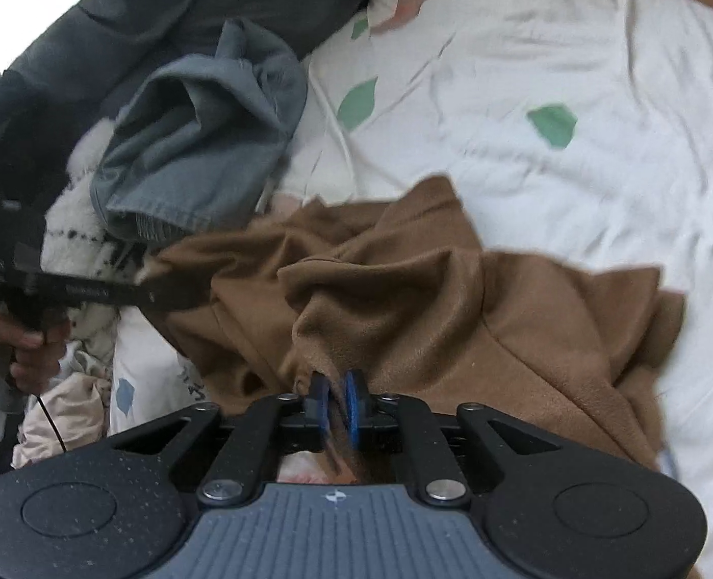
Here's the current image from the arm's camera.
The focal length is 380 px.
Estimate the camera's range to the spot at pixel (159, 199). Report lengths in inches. About 15.0 inches from the camera.
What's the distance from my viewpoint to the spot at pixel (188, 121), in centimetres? I'd say 39.3 centimetres.
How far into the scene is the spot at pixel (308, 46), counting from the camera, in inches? I'd say 20.1 inches.
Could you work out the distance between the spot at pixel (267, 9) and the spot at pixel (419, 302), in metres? It's about 0.538 metres.
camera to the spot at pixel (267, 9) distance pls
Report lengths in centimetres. About 45.2 centimetres from the camera.
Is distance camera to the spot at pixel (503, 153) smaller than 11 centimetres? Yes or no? no
